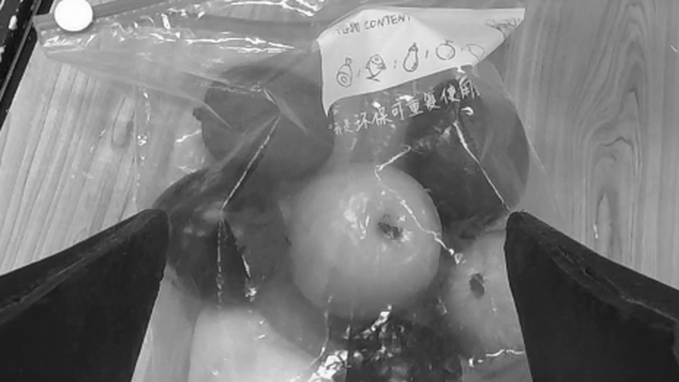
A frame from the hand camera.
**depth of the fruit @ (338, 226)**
around 0.256 meters

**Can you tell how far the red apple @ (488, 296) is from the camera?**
around 0.273 meters

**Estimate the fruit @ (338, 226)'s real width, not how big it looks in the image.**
around 0.071 meters

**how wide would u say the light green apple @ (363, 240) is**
around 0.071 meters

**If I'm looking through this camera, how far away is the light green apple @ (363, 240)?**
around 0.255 meters

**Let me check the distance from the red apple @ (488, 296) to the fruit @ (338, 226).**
around 0.081 meters

